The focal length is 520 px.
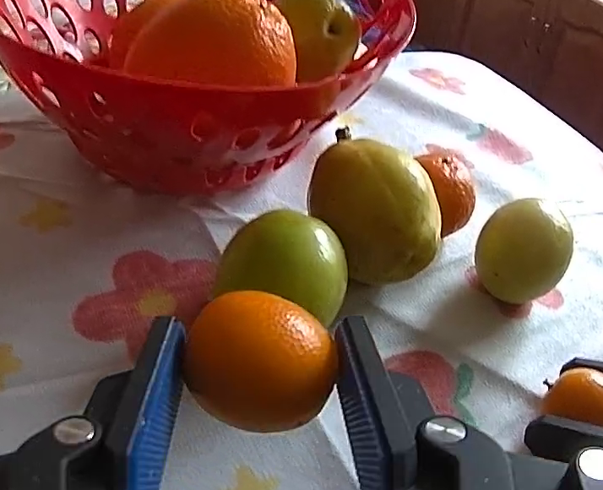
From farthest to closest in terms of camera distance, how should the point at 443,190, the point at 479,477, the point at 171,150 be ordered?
1. the point at 443,190
2. the point at 171,150
3. the point at 479,477

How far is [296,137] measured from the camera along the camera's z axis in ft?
0.759

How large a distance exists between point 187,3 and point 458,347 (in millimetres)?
190

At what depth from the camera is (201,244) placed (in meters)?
0.243

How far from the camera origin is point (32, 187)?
0.829ft

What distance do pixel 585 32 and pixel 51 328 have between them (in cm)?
146.1

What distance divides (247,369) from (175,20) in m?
0.158

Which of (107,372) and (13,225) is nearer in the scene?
(107,372)

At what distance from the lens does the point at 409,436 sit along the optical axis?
80 mm

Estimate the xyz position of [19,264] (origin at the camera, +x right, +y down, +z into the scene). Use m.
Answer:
(-0.128, 0.011, 0.213)

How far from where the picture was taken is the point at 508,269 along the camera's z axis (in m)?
0.221

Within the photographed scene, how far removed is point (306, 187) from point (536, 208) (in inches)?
4.96

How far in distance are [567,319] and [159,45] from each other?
235 mm

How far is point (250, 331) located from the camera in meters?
0.107

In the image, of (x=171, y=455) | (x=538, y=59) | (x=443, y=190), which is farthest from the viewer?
(x=538, y=59)

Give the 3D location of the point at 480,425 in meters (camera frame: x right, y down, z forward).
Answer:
(0.072, 0.073, 0.190)

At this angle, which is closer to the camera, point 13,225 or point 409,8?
point 13,225

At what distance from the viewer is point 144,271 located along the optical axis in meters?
0.225

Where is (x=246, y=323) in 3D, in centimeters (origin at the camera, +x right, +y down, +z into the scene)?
(-1.1, 1.6, 10.8)

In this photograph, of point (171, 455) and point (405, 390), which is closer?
point (405, 390)

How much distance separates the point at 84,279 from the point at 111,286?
0.013m

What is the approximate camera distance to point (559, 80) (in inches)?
51.87

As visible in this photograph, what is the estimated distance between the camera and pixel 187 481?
0.158 meters
